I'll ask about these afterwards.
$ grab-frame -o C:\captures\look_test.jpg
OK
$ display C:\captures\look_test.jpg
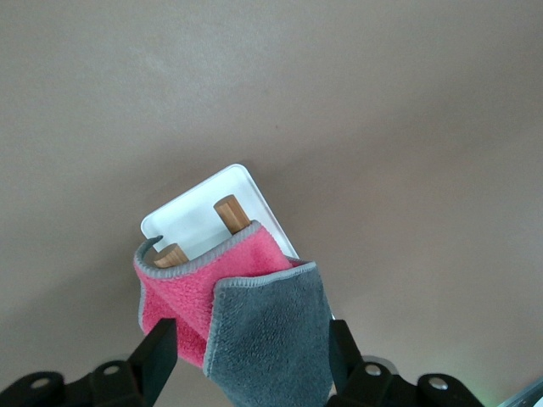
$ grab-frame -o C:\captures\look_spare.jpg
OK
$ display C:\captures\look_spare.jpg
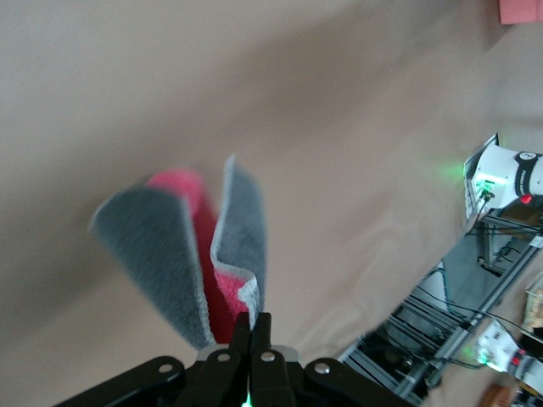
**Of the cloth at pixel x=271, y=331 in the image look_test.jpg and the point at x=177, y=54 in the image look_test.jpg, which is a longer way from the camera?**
The point at x=177, y=54 in the image look_test.jpg.

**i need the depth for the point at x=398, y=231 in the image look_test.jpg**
Around 36.3 cm.

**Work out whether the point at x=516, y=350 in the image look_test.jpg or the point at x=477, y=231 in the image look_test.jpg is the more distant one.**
The point at x=516, y=350 in the image look_test.jpg.

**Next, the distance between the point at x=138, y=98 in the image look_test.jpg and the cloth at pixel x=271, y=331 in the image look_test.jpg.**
Around 20.6 cm.

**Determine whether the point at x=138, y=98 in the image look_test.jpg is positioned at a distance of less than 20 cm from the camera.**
No.

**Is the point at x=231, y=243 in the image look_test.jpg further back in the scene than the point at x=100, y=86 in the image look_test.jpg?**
No.

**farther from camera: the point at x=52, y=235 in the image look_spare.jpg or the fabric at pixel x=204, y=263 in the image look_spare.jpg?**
The point at x=52, y=235 in the image look_spare.jpg.

